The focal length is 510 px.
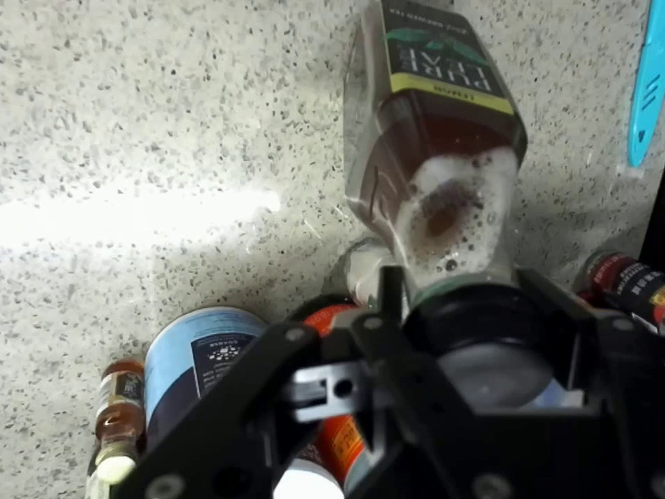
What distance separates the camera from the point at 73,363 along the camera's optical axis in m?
0.320

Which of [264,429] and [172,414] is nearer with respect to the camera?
[264,429]

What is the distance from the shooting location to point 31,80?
0.258 meters

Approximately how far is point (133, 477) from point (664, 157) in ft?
1.528

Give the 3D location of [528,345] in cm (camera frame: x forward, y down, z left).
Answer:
(12.8, 2.5, -5.1)

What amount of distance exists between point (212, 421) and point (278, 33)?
0.793 feet

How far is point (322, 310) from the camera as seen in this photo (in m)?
0.335

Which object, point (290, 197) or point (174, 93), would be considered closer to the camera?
point (174, 93)

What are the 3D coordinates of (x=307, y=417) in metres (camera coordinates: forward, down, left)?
(0.120, 0.040, 0.006)

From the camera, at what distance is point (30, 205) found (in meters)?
0.279

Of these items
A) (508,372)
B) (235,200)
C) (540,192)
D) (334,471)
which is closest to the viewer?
(508,372)

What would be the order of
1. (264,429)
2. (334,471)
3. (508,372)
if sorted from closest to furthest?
1. (264,429)
2. (508,372)
3. (334,471)

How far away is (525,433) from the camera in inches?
3.53

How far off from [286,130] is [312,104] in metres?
0.022

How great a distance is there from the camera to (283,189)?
317 mm

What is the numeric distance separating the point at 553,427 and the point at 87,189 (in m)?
0.267

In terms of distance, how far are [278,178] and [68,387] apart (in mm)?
182

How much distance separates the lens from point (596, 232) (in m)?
0.418

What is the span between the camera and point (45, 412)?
326 millimetres

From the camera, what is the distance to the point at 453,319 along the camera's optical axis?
0.132m

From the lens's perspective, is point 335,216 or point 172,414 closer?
point 172,414

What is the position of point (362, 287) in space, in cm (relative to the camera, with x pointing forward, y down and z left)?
(31.5, 2.3, -1.9)

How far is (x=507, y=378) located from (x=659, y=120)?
1.196 ft
